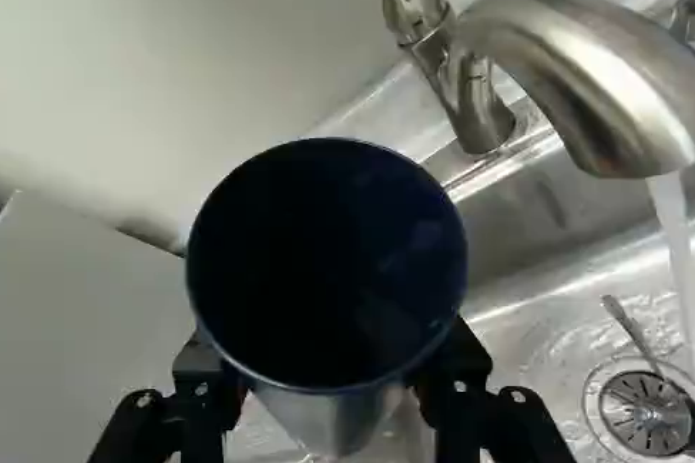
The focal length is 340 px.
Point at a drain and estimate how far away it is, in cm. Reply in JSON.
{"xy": [654, 419], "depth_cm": 35.7}
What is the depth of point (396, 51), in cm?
39.9
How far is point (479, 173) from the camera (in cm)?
36.7
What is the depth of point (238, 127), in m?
0.464
